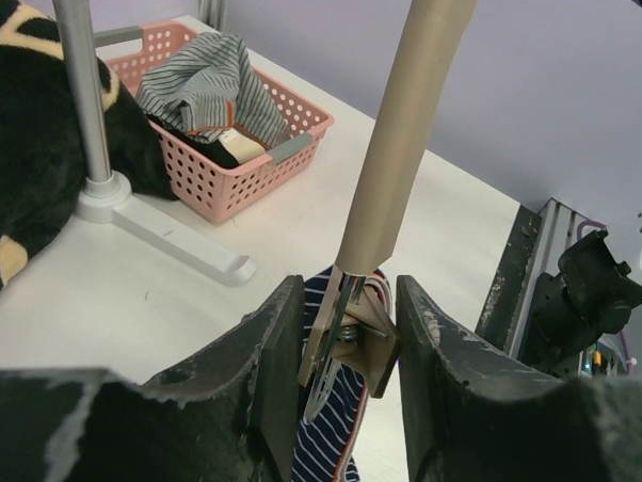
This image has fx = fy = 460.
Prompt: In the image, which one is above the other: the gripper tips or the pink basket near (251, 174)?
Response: the pink basket near (251, 174)

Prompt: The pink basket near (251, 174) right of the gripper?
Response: no

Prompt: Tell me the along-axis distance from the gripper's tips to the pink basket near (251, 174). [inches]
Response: 11.3 in

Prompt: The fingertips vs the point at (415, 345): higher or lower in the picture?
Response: higher

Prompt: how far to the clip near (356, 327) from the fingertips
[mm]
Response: 14 mm

